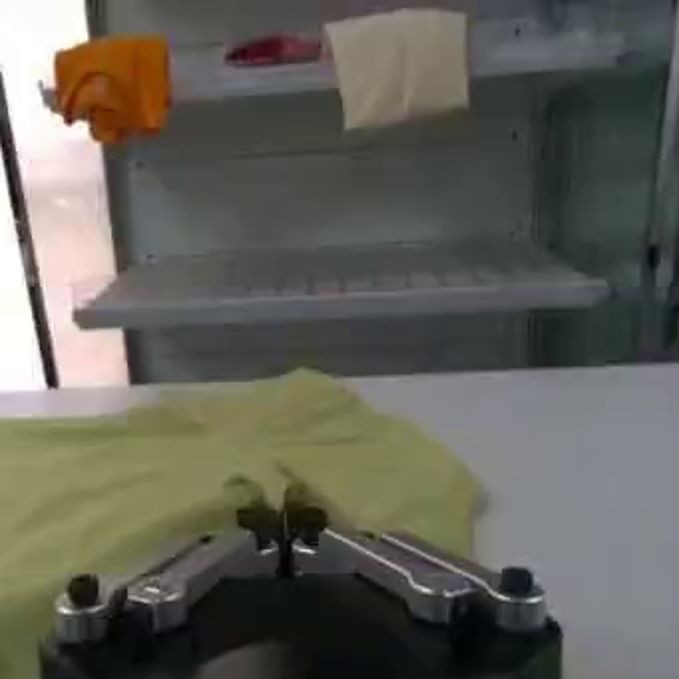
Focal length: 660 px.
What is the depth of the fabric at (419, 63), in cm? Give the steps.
Physical size ≈ 19.1 cm
Opposite edges: (338, 77), (466, 56)
Size in the image = √((466 − 338)² + (77 − 56)²) = 130 px
Depth = focal length × physical size / size in the image = 660 × 19.1 / 130 = 97.0 cm
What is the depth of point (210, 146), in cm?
141.4
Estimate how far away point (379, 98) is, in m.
1.004
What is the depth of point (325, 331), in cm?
150.9
